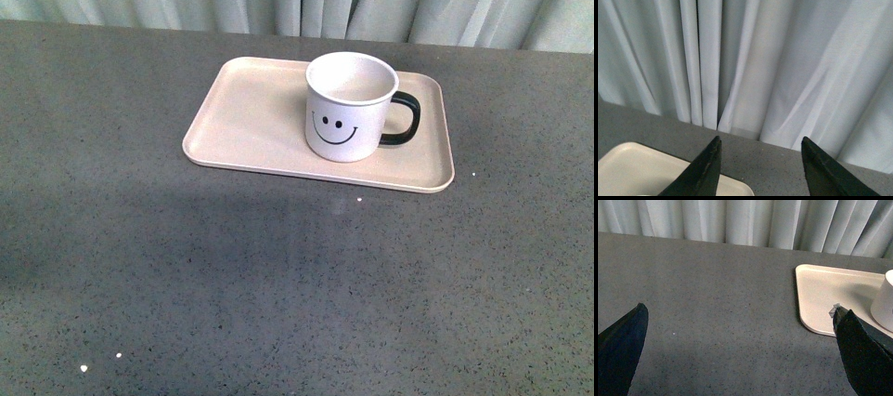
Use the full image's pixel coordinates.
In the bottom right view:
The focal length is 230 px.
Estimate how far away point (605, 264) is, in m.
0.593
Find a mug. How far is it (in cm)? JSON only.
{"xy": [890, 301], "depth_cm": 38.0}
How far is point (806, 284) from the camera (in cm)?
53.0
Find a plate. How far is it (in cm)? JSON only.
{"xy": [824, 296], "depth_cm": 49.4}
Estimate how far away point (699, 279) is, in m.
0.541
